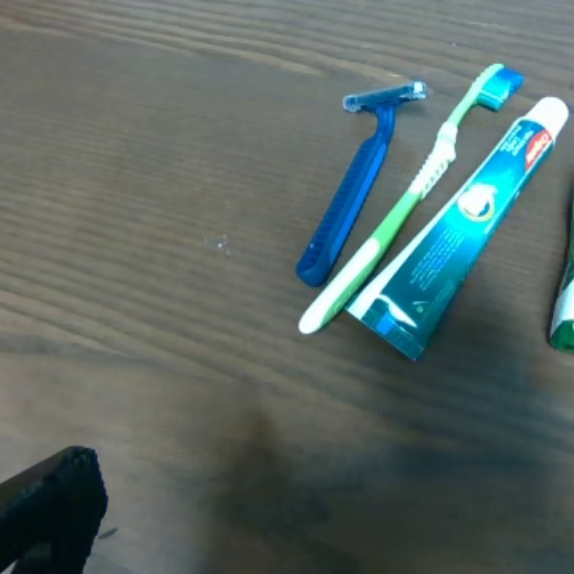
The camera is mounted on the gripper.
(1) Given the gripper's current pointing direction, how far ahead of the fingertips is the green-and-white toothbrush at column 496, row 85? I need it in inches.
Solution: 8.5 inches
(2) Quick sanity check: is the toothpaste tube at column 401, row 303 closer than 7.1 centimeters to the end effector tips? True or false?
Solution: False
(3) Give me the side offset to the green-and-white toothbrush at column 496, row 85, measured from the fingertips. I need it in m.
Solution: 0.084 meters right
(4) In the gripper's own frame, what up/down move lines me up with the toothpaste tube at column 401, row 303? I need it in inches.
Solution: 0.8 inches down
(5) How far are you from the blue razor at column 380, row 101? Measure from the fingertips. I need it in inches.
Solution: 8.6 inches
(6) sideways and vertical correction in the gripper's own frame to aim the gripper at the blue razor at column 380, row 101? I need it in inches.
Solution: 0.9 inches right / 1.6 inches up
